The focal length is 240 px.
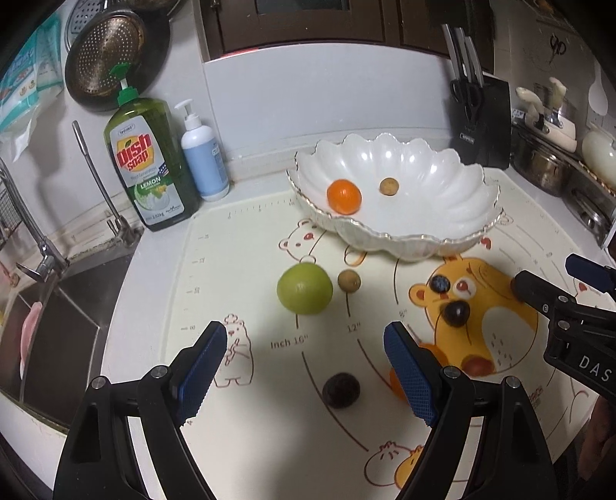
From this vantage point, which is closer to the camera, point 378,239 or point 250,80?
point 378,239

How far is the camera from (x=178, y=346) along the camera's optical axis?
0.205m

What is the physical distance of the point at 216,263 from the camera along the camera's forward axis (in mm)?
281

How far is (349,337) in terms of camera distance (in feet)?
0.651

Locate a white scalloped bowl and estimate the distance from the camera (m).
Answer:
(443, 215), 0.289 m

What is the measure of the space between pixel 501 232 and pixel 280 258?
0.329 m

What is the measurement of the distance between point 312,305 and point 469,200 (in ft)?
0.895

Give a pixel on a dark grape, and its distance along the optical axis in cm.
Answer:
(455,312), 17.6 cm

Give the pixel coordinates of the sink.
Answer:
(58, 327)

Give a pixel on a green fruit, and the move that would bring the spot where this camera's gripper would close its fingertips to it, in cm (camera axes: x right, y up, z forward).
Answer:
(304,289), offset (0.0, 1.2, 6.1)

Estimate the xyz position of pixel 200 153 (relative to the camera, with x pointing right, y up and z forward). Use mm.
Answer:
(-166, 171, 322)

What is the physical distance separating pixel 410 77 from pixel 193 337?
0.578 m

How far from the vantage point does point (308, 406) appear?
0.525 feet

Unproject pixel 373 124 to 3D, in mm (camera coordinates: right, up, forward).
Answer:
(141, 283, 415)

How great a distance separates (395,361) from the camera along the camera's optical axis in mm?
95

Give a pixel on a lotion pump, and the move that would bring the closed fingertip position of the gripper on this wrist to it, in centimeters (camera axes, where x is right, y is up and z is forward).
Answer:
(204,154), offset (-16.1, 20.6, 19.6)

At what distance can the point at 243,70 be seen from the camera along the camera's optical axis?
297 mm

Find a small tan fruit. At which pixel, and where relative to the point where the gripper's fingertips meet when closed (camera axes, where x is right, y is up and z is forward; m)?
[389, 187], offset (0.127, 0.147, 0.198)

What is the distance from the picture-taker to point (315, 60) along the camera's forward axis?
0.306 m

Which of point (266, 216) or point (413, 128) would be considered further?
point (413, 128)

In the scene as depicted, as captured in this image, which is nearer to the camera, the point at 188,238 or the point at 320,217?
the point at 320,217

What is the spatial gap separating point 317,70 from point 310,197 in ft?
0.853

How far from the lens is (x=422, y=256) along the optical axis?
0.205 metres
